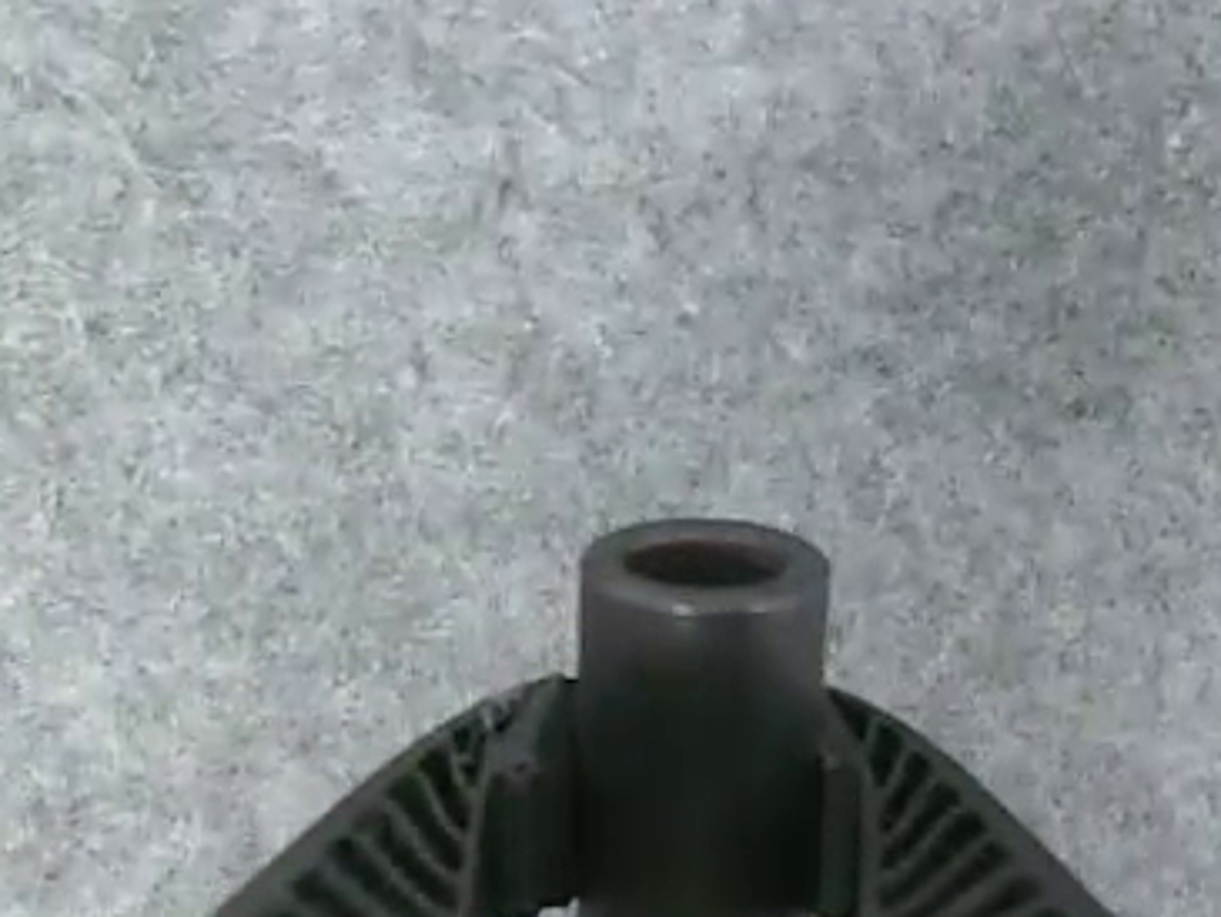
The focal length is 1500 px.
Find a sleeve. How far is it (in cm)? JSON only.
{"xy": [704, 684], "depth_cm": 11.9}
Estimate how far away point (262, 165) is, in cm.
25.8
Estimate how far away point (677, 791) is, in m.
0.122
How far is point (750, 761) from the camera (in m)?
0.122
